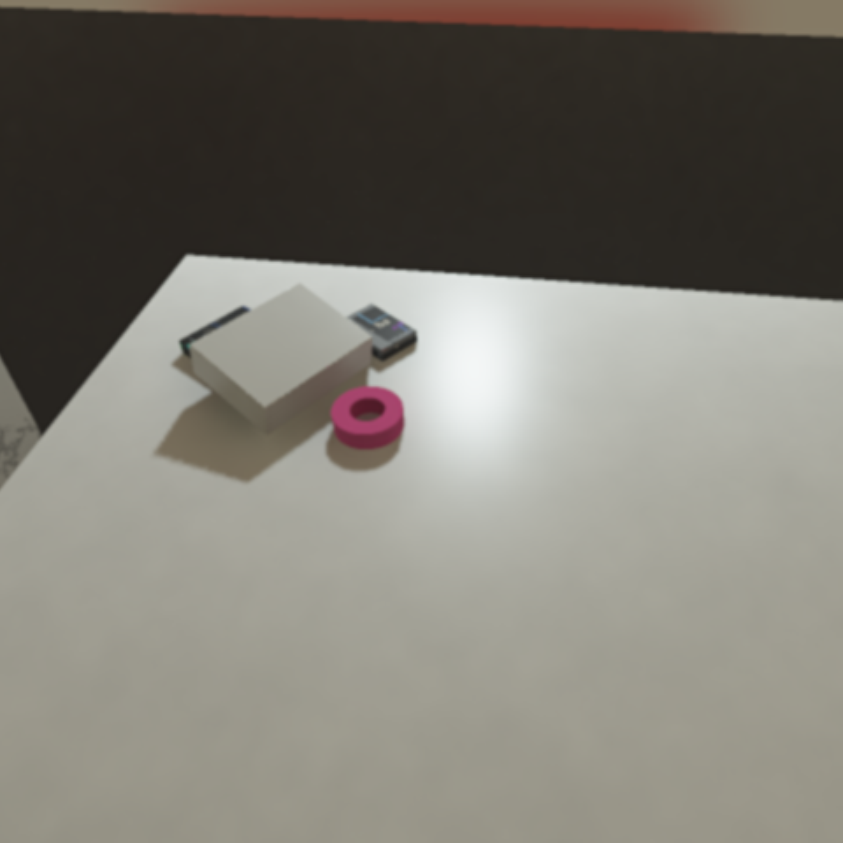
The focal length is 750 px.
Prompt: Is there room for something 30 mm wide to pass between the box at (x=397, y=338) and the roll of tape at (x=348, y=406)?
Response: Yep

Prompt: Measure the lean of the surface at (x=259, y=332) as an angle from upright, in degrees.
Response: 78 deg

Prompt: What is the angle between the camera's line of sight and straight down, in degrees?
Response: 47 deg

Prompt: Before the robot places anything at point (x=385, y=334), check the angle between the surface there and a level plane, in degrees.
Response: 1 deg

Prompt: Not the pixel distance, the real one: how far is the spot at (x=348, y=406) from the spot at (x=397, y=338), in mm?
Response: 114 mm

